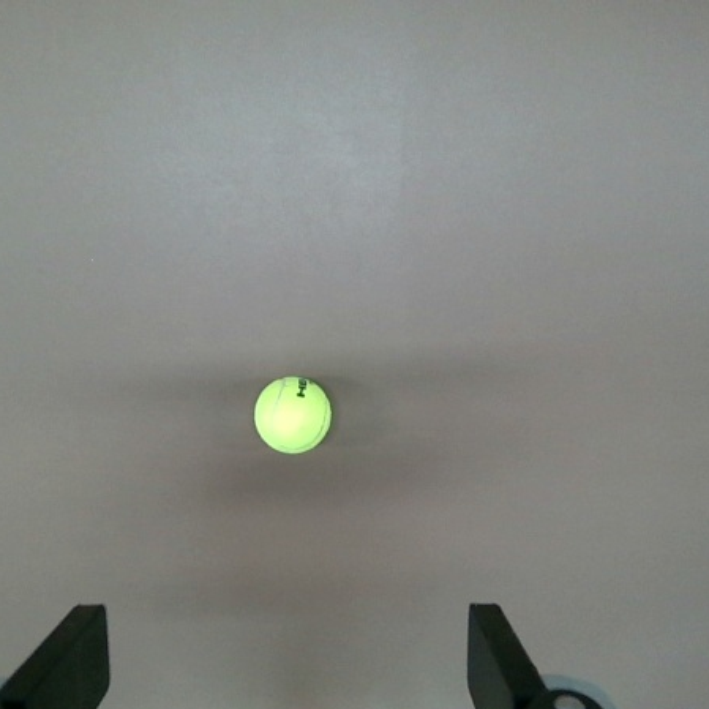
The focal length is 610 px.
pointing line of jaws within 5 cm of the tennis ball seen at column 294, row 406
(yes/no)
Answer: yes
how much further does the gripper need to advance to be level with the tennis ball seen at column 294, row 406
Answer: approx. 0.333 m
